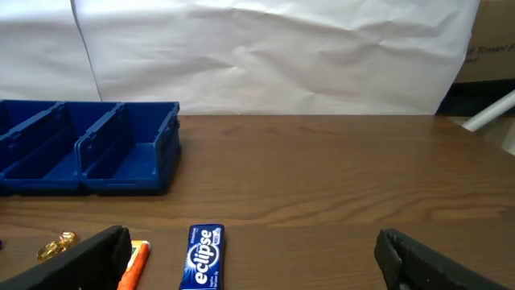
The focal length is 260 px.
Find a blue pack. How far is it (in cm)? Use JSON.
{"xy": [203, 276], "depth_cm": 24.1}
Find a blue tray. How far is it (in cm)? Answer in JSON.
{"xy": [93, 146], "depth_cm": 35.2}
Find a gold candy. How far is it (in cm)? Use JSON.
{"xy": [68, 238], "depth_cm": 28.5}
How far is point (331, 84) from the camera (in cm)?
60.0
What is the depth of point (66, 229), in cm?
31.2
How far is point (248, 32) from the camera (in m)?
0.523
